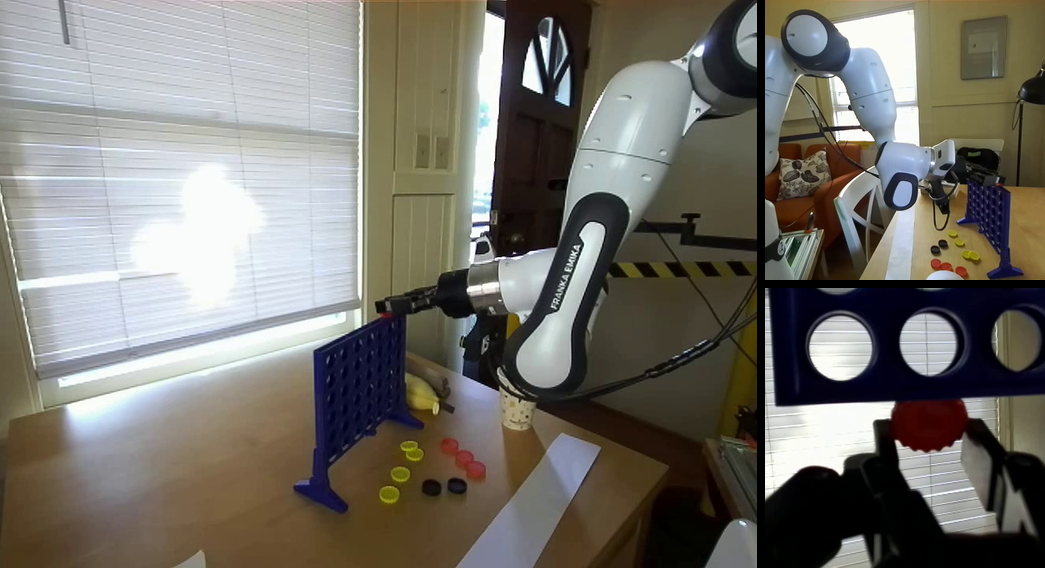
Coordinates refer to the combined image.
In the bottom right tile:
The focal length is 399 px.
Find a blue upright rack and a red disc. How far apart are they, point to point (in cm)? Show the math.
Blue upright rack: pixel (882, 388), depth ≈ 14.7 cm
Red disc: pixel (928, 419), depth ≈ 15.3 cm
Gap across the image ≈ 2.1 cm
Depth gap = 15.3 − 14.7 = 0.6 cm
Total distance = √(gap across the image² + depth gap²) = √(2.1² + 0.6²) = 2.2 cm
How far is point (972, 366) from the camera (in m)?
0.149
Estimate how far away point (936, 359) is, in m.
0.785
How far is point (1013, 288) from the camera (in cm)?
14.8
